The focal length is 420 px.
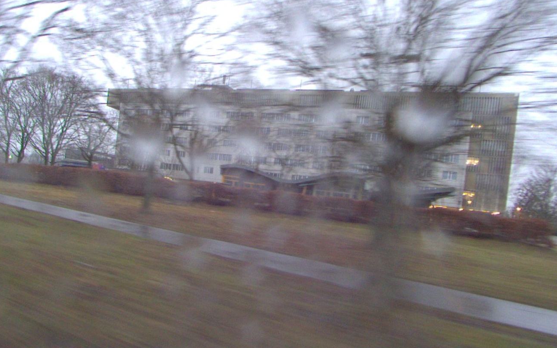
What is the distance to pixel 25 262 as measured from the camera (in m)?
5.99

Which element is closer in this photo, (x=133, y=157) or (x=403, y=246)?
(x=403, y=246)

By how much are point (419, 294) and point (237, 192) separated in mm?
30707

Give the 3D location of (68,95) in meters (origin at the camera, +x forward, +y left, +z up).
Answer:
(20.65, 10.38, 3.71)

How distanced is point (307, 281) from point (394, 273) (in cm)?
255

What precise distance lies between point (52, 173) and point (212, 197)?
1959 cm

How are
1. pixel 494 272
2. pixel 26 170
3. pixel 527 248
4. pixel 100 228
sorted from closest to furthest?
pixel 100 228 → pixel 494 272 → pixel 527 248 → pixel 26 170

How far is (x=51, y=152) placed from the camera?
50.8 m

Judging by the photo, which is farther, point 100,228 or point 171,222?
point 171,222

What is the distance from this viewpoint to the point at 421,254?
1664 cm

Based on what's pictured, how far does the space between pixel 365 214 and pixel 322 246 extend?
66.8 feet

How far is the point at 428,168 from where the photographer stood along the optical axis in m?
5.44

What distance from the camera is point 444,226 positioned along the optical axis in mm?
31808

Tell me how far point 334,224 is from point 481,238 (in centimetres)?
1045

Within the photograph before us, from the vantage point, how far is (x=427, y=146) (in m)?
5.47

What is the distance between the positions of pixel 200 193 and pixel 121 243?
3206 cm

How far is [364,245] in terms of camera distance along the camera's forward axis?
17.3 metres

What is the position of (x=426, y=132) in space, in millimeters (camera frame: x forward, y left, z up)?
(5477, -1839, 485)

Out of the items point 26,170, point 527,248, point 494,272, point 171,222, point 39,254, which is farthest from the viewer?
point 26,170

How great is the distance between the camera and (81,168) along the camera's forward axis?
144 feet

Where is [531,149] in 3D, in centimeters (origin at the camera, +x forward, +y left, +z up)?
(1324, -752, 65)

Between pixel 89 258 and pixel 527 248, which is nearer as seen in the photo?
pixel 89 258

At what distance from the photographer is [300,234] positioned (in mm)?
19791
